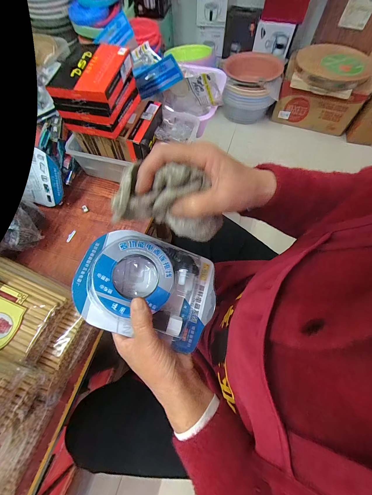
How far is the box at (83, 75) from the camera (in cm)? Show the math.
Edge pixels: (49, 81), (126, 81)
Real size: about 14.0 cm
Size in pixels = 126 - 49 = 77 px
Focal length: about 210 px
Distance from the camera = focal length * real size / size in pixels = 210 * 14.0 / 77 = 38.2 cm
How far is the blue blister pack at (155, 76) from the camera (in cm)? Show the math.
Edge pixels: (137, 89), (179, 66)
Real size: about 10.3 cm
Size in pixels = sqrt((179 - 137)^2 + (89 - 66)^2) = 48 px
Distance from the camera = focal length * real size / size in pixels = 210 * 10.3 / 48 = 45.1 cm
